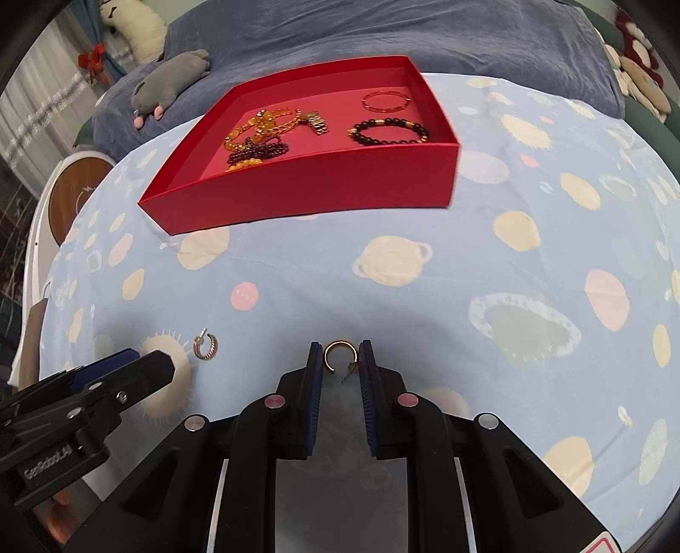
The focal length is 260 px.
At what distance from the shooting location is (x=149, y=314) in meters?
0.17

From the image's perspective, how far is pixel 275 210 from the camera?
0.573 ft

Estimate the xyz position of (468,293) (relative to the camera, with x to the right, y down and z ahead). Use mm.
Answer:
(69, 4, 130)

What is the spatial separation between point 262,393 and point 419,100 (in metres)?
0.28

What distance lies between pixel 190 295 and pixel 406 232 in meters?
0.15

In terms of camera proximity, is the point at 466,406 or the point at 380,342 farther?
the point at 380,342

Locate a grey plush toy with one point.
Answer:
(169, 81)

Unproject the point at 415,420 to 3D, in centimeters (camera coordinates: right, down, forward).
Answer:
(2.2, 4.0, 6.9)

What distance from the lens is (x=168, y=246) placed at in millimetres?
199

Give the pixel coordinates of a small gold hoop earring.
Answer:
(205, 346)

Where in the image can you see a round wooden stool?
[76,199]

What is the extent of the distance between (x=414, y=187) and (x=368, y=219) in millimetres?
37

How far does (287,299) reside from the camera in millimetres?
150

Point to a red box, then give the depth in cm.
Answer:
(306, 187), 15.3 cm

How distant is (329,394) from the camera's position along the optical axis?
0.396 ft

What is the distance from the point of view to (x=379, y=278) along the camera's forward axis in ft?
0.47

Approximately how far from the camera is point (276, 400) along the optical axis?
7.8cm

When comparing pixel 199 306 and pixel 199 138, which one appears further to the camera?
pixel 199 138

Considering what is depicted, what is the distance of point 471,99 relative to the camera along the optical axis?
9.17 inches

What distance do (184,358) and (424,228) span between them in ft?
0.57

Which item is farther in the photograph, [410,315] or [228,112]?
[228,112]
